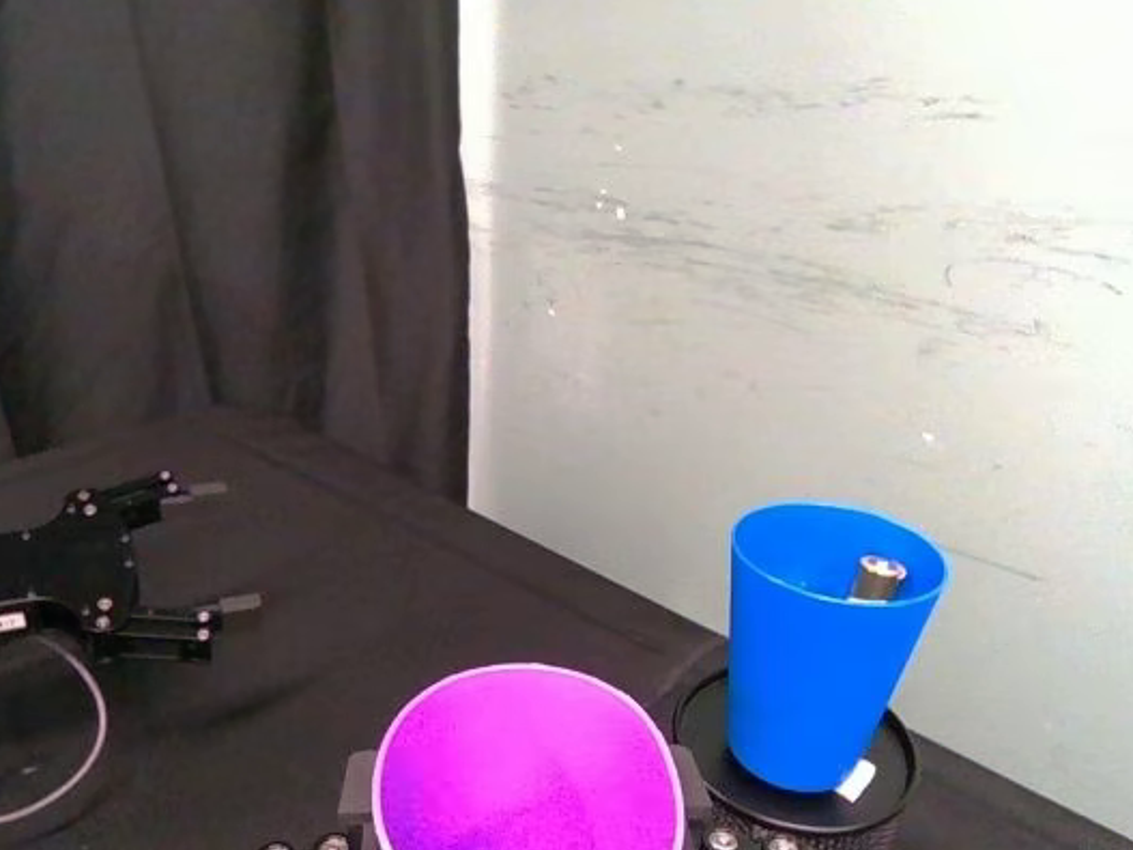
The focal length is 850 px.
the blue cup @ (818, 655) maximum length (millimetres) = 96
width of the blue cup @ (818, 655) in scene (millimetres) = 53
greater camera distance (the purple cup @ (527, 790), the blue cup @ (818, 655)) = blue cup
